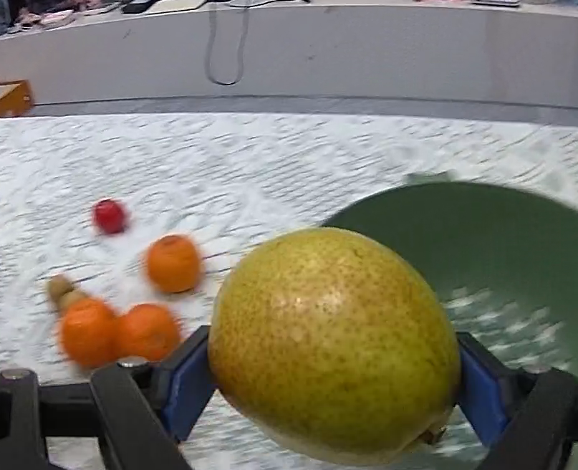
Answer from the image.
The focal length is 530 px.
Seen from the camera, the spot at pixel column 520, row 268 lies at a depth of 0.326 meters.
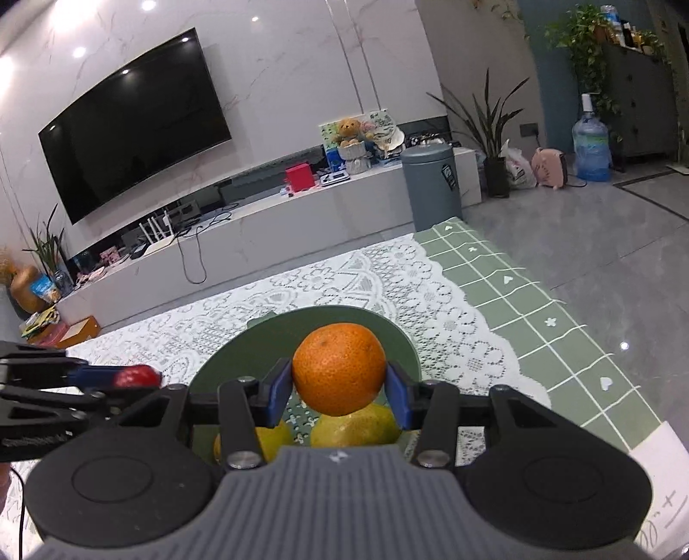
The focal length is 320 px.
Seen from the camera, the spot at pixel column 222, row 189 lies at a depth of 1.715 meters.
